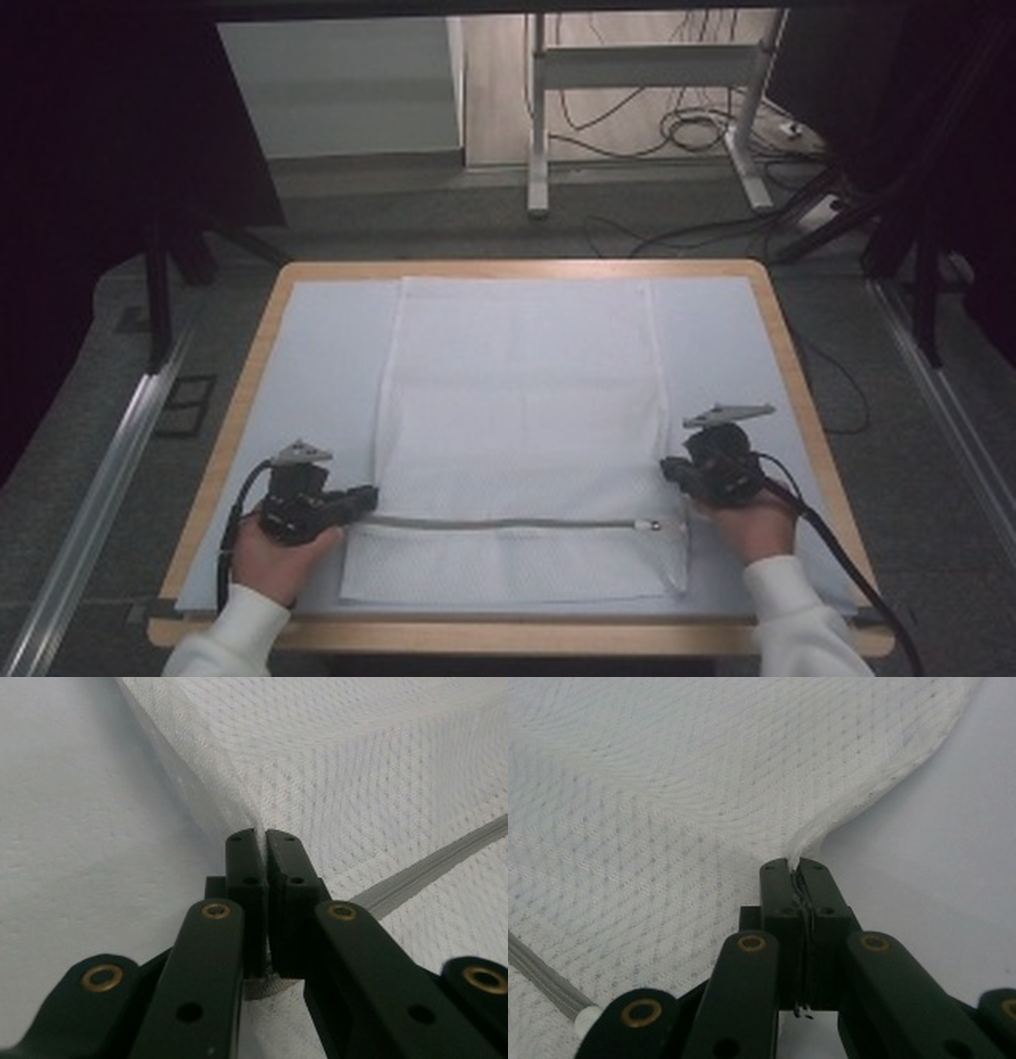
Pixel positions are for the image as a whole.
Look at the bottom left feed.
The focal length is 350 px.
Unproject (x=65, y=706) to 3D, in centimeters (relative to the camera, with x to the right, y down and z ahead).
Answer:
(-7.2, -6.1, 12.7)

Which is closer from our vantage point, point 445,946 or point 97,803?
point 97,803

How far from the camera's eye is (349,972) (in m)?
0.061

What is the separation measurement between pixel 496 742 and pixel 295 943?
0.774ft

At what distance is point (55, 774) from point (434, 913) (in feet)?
0.571

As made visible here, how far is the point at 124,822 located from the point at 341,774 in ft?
0.350

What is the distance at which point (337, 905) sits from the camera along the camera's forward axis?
81 mm

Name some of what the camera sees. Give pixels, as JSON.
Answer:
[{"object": "mesh", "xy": [393, 773]}, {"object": "zipper", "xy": [454, 857]}]

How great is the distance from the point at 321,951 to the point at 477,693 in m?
0.262

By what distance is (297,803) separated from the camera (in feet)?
0.507

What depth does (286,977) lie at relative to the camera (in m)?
0.089

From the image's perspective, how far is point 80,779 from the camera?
11.9 cm

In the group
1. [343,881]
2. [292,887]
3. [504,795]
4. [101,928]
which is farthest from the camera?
[504,795]

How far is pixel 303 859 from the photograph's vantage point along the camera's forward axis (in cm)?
9.6

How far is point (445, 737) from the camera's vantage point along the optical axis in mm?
213

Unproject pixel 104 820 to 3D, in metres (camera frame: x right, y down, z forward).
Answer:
(-0.052, -0.016, 0.117)

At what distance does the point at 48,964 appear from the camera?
9.7cm

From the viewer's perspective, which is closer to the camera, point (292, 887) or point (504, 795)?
point (292, 887)
